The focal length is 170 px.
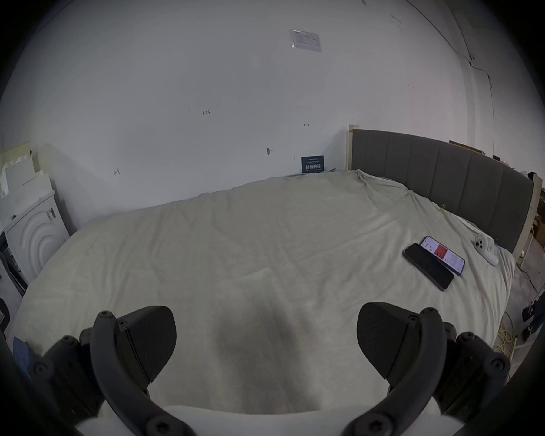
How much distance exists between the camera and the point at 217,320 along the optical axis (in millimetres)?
268

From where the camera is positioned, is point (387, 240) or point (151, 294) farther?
point (387, 240)

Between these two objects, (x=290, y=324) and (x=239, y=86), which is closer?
(x=290, y=324)

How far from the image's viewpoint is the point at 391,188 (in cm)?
72.1

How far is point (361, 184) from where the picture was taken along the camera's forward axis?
807 millimetres

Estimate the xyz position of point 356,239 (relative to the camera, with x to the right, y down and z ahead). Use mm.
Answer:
(234, 59, 443)

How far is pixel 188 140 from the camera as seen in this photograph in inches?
33.35

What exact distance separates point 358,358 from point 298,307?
14.4 centimetres

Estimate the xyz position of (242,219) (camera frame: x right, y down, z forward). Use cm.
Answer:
(-10.5, 0.5, 59.8)

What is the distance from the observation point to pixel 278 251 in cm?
43.0

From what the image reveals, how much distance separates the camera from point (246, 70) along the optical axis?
2.481ft

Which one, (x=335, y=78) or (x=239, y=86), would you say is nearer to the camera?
(x=239, y=86)

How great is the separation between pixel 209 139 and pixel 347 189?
0.792 meters

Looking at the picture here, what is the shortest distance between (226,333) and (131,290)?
0.282 m

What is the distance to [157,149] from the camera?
80.4 cm

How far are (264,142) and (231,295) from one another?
2.991 feet

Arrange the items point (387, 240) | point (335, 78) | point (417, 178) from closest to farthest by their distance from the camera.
point (387, 240) < point (417, 178) < point (335, 78)

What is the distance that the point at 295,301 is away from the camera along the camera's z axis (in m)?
0.300

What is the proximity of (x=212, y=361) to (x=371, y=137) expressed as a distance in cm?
119.7

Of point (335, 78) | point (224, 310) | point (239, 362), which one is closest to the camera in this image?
point (239, 362)

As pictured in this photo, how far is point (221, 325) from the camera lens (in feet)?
0.852

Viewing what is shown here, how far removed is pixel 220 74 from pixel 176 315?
110.9 cm

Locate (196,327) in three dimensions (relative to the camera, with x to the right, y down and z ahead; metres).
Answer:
(-0.137, 0.199, 0.252)
